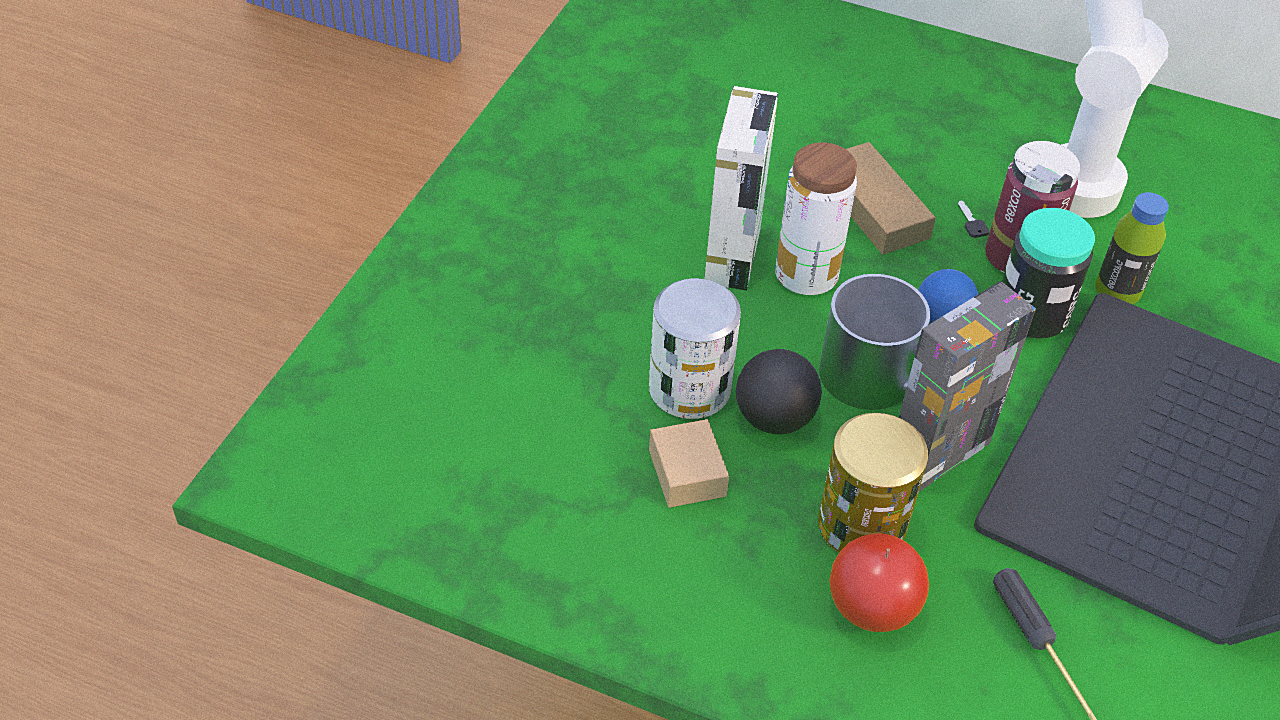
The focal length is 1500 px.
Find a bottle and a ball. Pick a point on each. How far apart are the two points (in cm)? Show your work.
Bottle: pixel (1134, 249), depth ≈ 139.5 cm
Ball: pixel (778, 391), depth ≈ 127.3 cm
Gap in the image plane ≈ 36.5 cm
Depth gap = 139.5 - 127.3 = 12.2 cm
Distance = √(gap in the image plane² + depth gap²) = √(36.5² + 12.2²) = 38.5 cm
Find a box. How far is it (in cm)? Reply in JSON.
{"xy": [965, 376], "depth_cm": 119.3}
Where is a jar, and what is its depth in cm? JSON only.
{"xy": [1030, 192], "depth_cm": 138.7}
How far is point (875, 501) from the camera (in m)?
1.18
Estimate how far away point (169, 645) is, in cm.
200.1
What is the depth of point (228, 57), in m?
2.83
